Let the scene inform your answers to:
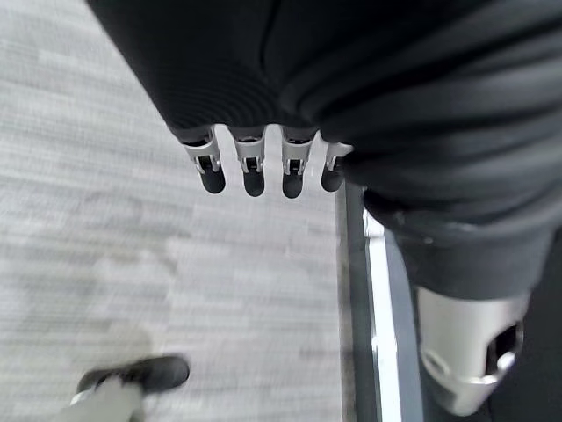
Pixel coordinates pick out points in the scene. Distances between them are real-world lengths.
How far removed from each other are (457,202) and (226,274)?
0.618 meters

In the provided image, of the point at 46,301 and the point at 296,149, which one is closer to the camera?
the point at 296,149

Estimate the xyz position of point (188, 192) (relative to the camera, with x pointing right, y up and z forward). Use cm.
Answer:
(-23.4, 8.3, 64.7)

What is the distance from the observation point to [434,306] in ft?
0.244

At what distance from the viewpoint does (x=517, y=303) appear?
0.235 feet

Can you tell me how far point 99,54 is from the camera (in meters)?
0.647

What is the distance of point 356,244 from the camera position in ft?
2.383

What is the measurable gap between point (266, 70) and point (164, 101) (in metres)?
0.033

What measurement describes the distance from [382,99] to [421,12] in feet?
0.052

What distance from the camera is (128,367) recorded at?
52.8 cm

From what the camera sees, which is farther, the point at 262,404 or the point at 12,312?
the point at 262,404

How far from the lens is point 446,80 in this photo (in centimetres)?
4.3

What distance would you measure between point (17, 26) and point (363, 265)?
96.7 centimetres

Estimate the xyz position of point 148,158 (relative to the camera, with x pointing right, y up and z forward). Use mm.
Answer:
(-320, 161, 633)

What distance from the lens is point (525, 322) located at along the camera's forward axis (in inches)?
24.17

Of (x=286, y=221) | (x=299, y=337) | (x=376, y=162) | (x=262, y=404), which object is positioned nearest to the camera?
(x=376, y=162)

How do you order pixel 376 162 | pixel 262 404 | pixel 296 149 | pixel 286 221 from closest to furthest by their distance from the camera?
pixel 376 162
pixel 296 149
pixel 262 404
pixel 286 221

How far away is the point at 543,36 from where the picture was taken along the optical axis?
0.109 feet

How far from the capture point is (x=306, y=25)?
47 millimetres

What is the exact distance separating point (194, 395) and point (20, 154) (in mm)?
599

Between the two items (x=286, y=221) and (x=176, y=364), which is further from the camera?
(x=286, y=221)

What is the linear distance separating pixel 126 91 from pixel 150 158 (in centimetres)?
17.8

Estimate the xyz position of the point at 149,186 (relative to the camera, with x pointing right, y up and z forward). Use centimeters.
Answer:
(-31.1, 9.3, 61.9)
